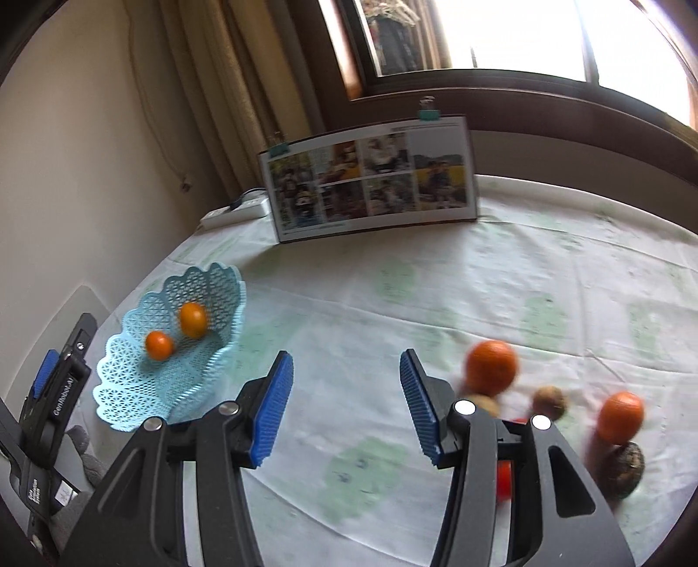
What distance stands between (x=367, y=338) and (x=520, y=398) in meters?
0.135

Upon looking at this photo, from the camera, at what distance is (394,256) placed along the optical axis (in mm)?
305

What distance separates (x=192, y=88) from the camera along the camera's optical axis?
59.3 centimetres

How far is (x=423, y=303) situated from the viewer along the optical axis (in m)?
0.240

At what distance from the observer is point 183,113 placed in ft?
2.142

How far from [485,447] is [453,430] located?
1.3cm

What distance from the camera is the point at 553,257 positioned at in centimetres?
23.3

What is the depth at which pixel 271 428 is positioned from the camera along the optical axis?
0.079m

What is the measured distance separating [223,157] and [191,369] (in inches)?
31.53

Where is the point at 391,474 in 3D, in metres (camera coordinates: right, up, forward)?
(0.028, -0.117, 0.136)

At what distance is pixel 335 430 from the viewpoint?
0.170m

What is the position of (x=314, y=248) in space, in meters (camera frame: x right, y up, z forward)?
(-0.044, 0.053, 0.363)

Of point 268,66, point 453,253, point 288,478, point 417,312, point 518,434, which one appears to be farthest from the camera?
point 268,66

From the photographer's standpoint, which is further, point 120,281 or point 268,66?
point 120,281

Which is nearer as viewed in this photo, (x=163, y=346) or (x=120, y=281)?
(x=163, y=346)

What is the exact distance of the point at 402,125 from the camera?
0.292 meters

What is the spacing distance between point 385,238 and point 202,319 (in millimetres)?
244

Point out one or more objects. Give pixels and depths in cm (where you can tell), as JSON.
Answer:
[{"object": "clipped photo calendar", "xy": [371, 179], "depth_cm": 33.2}, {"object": "basket", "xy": [131, 393], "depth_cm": 20.9}, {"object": "dark round fruit", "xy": [624, 469]}]
